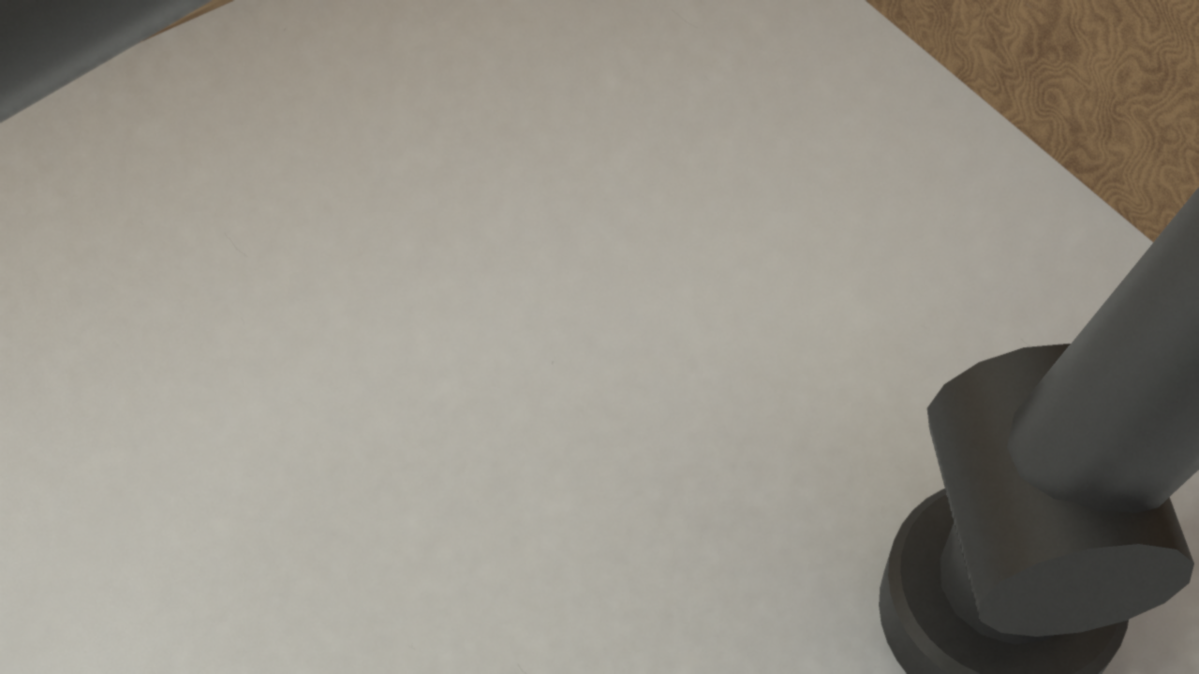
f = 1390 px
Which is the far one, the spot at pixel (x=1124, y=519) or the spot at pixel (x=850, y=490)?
the spot at pixel (x=850, y=490)

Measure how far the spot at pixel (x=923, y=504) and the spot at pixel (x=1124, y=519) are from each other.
about 125 mm

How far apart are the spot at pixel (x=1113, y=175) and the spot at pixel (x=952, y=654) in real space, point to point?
about 267 mm

